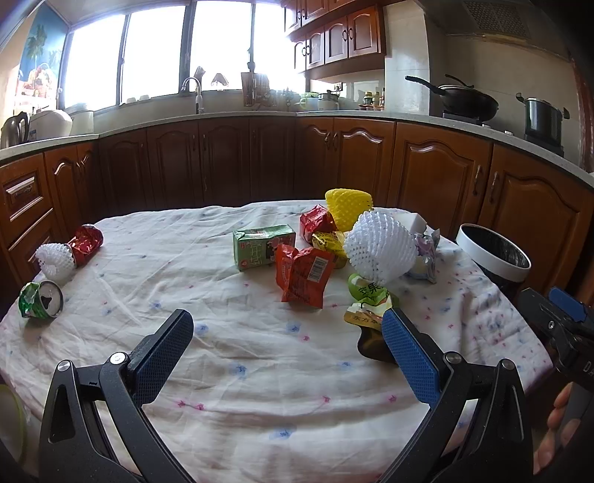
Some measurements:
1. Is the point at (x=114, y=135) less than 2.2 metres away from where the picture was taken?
yep
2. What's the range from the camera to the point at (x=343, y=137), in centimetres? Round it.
about 113 centimetres
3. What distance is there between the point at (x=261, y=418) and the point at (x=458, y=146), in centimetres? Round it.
about 92 centimetres
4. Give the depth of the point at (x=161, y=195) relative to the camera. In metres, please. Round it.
about 1.35 metres
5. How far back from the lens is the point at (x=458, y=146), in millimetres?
about 590 millimetres
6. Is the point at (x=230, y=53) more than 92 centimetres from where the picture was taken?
yep
